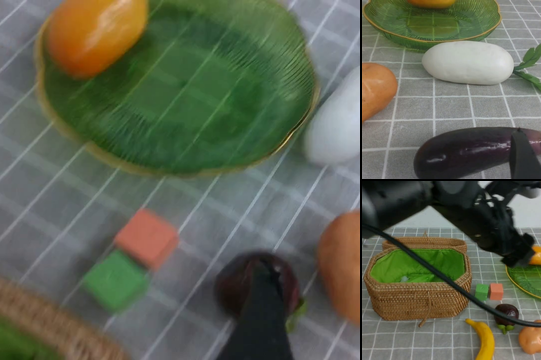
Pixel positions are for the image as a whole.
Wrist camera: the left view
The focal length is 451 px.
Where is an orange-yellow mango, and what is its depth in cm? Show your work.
Location: (95, 32)
Endpoints: (46, 39), (137, 39)
Size in pixels = 137 - 46 = 91 px
Actual size ≈ 8.3 cm
Distance = focal length × actual size / size in pixels = 451 × 8.3 / 91 = 41.1 cm
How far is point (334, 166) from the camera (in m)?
0.429
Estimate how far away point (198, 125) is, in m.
0.440
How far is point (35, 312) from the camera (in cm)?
25.1
